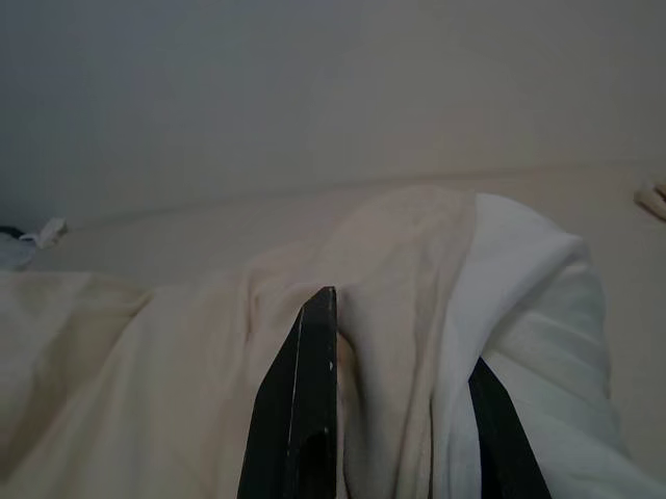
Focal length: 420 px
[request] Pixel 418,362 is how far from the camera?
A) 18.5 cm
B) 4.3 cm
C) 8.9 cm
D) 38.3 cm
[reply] C
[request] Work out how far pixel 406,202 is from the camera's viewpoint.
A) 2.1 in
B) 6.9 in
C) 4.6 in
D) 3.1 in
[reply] B
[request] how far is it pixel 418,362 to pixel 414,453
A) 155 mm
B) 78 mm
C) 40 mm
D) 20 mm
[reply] D
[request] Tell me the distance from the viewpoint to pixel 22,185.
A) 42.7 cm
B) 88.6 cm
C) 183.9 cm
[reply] B
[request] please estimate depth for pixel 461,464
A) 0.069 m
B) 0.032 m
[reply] A
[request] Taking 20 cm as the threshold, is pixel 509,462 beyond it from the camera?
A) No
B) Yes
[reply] A
